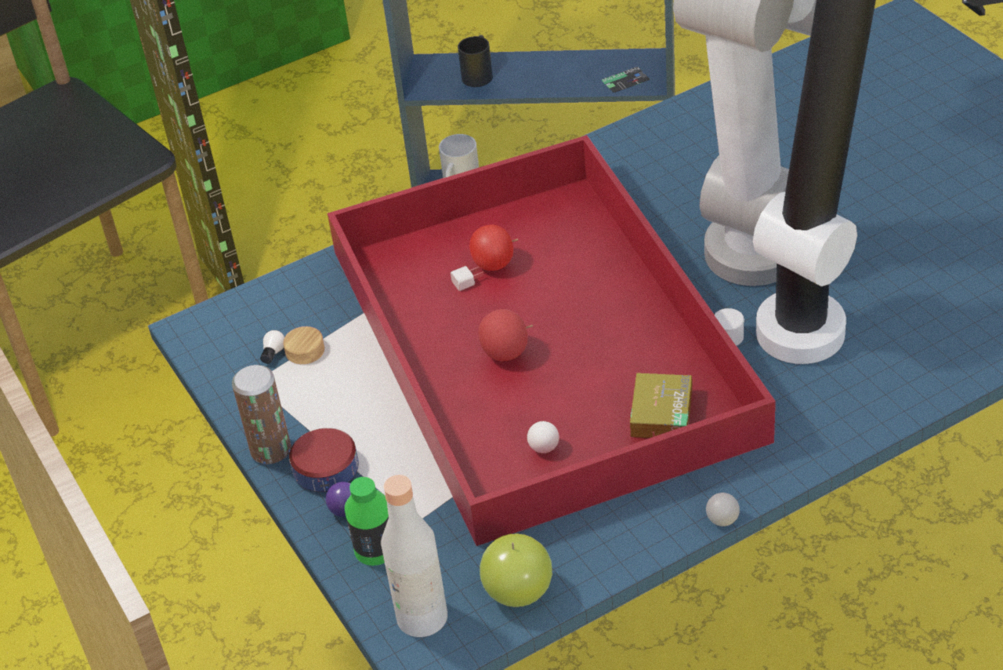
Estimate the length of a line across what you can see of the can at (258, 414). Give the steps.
True span: about 5.2 cm
Edges: (241, 419), (282, 409)
Span in pixels = sqrt((282 - 241)^2 + (419 - 409)^2) = 42 px
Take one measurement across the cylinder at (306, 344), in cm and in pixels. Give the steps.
True span: about 5.3 cm
Edges: (284, 349), (323, 341)
Span in pixels = sqrt((323 - 284)^2 + (349 - 341)^2) = 40 px
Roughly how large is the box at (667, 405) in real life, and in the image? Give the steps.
True span: about 7.2 cm
Edges: (632, 404), (689, 407)
Span in pixels = sqrt((689 - 632)^2 + (407 - 404)^2) = 57 px
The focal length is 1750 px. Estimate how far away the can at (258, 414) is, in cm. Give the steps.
Distance = focal length * true span / span in pixels = 1750 * 5.2 / 42 = 216.7 cm
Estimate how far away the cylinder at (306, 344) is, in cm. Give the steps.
Distance = focal length * true span / span in pixels = 1750 * 5.3 / 40 = 231.9 cm
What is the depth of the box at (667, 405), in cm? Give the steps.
Distance = focal length * true span / span in pixels = 1750 * 7.2 / 57 = 221.1 cm
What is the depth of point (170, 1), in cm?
318.3
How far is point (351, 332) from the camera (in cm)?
241.1
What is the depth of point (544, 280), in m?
2.451
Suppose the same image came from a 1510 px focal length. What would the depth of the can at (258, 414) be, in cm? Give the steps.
Distance = focal length * true span / span in pixels = 1510 * 5.2 / 42 = 187.0 cm
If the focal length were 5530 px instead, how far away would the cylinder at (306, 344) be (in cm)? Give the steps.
Distance = focal length * true span / span in pixels = 5530 * 5.3 / 40 = 732.7 cm
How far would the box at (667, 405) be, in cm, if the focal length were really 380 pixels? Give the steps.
Distance = focal length * true span / span in pixels = 380 * 7.2 / 57 = 48.0 cm
